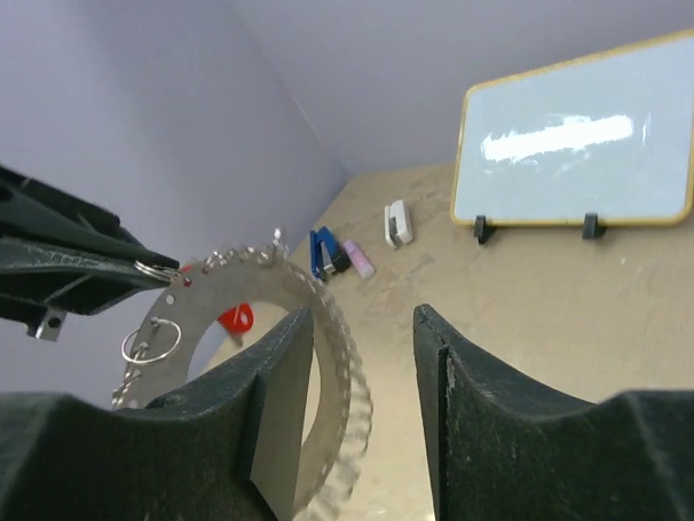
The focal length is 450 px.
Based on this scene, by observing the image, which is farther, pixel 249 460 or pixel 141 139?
pixel 141 139

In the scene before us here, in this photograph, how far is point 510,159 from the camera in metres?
0.607

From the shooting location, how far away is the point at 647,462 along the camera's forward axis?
0.031 metres

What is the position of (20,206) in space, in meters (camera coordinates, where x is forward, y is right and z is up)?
(0.202, -0.145, 0.024)

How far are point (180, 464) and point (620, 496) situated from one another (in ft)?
0.145

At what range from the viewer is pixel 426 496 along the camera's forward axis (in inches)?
3.91

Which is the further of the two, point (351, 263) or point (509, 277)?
point (351, 263)

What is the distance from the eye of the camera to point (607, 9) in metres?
0.527

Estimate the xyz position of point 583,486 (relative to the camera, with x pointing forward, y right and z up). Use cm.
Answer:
(3.7, 2.0, -1.9)

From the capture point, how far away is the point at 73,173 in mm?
703

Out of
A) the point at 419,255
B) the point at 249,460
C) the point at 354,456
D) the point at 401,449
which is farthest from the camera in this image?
the point at 419,255

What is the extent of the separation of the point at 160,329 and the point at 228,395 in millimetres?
134

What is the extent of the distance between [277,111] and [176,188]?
276 mm

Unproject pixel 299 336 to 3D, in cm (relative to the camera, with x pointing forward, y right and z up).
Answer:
(12.4, -1.3, -2.1)

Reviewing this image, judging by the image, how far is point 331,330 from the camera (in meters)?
0.237

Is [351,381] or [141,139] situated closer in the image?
[351,381]

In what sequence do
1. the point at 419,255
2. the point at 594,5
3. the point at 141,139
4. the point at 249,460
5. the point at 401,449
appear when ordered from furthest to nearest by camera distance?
the point at 141,139 > the point at 419,255 > the point at 594,5 > the point at 401,449 > the point at 249,460

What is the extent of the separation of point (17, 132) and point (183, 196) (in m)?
0.252

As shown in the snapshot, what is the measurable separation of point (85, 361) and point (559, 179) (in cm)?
75.2

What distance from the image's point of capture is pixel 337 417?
234mm

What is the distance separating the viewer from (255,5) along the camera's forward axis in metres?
0.832

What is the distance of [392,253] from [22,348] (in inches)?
22.67

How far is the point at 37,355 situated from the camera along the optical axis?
679mm
